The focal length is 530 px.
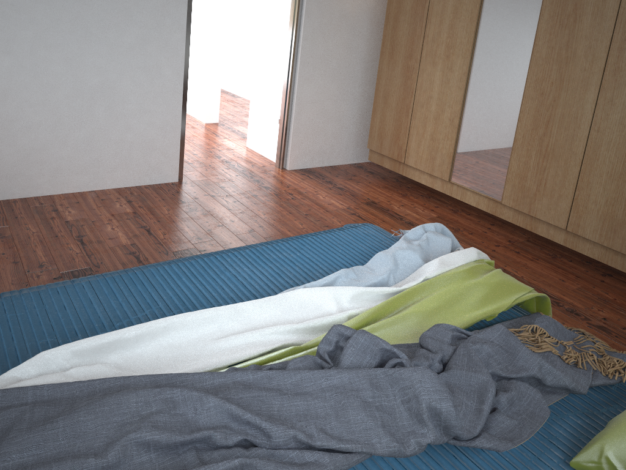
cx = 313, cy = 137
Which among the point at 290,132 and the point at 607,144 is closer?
the point at 607,144

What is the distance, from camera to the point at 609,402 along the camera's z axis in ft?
5.06

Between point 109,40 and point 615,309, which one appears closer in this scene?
point 615,309

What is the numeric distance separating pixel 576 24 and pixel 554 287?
145 cm

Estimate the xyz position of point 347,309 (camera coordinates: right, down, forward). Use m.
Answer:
(0.12, 0.58, 1.80)

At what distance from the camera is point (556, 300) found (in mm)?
2726

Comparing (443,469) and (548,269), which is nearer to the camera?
(443,469)

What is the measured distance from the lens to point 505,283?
200cm

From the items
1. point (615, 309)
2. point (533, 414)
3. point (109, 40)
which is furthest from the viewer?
point (109, 40)

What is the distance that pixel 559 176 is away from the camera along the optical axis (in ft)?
10.2

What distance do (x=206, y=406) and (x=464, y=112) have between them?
2897mm

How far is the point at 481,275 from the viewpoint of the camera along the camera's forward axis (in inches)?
80.6

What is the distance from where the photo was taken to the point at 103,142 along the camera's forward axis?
135 inches

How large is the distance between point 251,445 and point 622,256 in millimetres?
2515

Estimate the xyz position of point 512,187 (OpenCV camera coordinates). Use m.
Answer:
(1.26, 0.31, 3.36)

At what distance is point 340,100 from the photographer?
4503 millimetres

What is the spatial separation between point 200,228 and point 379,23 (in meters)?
2.41

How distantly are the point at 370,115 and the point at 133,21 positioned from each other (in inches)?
87.4

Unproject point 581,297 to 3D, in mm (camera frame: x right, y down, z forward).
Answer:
(1401, 833, 2788)

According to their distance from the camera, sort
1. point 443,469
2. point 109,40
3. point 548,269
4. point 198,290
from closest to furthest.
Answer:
point 443,469 < point 198,290 < point 548,269 < point 109,40

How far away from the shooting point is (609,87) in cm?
286

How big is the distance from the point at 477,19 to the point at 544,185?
45.2 inches

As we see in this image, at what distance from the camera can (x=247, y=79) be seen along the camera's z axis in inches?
286
